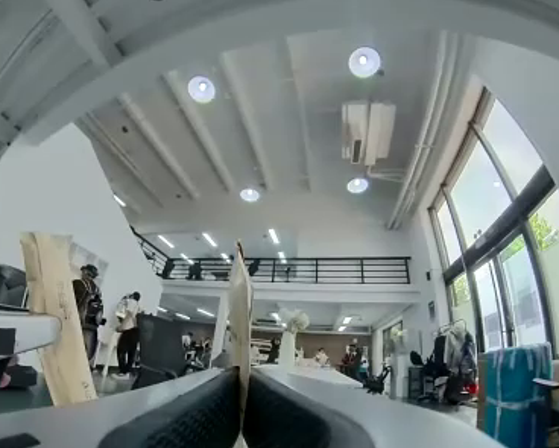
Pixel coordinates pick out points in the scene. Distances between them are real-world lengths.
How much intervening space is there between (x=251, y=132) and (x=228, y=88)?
1170 millimetres

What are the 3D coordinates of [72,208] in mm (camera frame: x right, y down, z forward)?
(-2953, -328, 2548)

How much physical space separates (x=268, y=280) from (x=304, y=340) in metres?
2.16

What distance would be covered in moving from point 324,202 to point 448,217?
3.31 meters

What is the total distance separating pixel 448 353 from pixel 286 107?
19.022 ft

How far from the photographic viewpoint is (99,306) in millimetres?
2260

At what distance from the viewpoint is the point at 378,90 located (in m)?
4.29

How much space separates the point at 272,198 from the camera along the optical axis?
7152 mm

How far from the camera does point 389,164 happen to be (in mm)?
5642

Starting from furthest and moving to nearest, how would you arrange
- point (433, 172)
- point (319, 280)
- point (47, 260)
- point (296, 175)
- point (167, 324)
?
point (296, 175), point (319, 280), point (433, 172), point (167, 324), point (47, 260)

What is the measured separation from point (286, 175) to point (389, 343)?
562.5 cm

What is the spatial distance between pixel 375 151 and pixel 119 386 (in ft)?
20.71

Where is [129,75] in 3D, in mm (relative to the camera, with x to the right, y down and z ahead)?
(-951, -1043, 1239)

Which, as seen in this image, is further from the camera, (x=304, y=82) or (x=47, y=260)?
(x=304, y=82)

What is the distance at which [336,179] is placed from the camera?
6518 mm

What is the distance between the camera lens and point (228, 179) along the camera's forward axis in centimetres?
694.5

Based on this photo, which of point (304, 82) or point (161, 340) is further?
point (304, 82)

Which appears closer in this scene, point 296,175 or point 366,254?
point 366,254

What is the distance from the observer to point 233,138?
19.422 feet

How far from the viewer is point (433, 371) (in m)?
3.48

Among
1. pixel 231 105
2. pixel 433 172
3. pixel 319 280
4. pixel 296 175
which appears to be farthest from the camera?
pixel 296 175

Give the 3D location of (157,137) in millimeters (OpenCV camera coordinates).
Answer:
(-3196, -2432, 5564)

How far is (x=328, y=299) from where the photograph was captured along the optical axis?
5.53 meters
